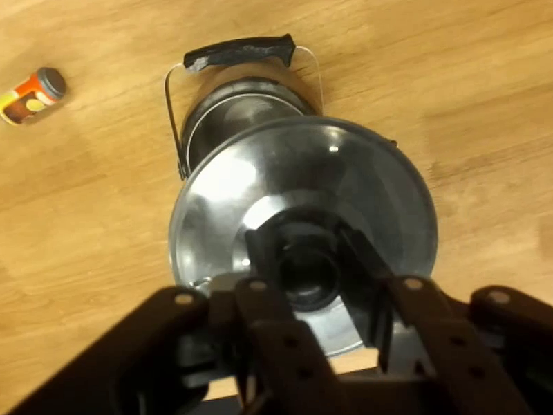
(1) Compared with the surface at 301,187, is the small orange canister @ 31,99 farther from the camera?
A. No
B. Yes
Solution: B. Yes
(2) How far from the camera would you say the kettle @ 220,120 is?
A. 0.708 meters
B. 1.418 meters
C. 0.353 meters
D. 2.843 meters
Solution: C. 0.353 meters
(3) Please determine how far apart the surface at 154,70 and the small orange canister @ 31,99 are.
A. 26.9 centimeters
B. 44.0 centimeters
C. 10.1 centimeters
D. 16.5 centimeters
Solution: C. 10.1 centimeters
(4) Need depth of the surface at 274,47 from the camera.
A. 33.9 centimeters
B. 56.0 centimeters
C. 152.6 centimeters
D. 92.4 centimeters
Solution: A. 33.9 centimeters
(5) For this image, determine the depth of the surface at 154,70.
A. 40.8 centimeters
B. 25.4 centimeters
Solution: A. 40.8 centimeters
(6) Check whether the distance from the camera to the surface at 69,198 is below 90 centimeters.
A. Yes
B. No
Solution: A. Yes
